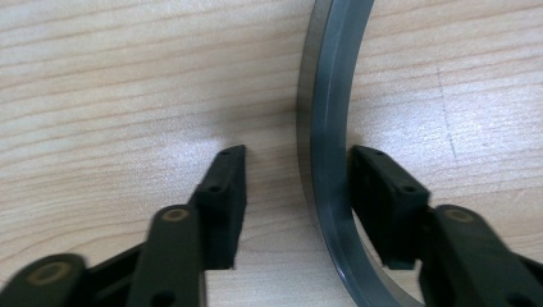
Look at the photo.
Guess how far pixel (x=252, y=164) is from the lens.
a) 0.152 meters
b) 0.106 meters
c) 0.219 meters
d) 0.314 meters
b
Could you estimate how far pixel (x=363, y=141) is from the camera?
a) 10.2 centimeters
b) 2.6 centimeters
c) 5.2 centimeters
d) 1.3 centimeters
a
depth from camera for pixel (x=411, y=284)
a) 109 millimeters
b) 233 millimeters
a
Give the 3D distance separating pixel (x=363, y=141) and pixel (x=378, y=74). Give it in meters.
0.024 meters.
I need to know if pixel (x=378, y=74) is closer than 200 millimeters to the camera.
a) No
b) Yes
b
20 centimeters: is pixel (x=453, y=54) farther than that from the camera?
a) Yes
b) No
b
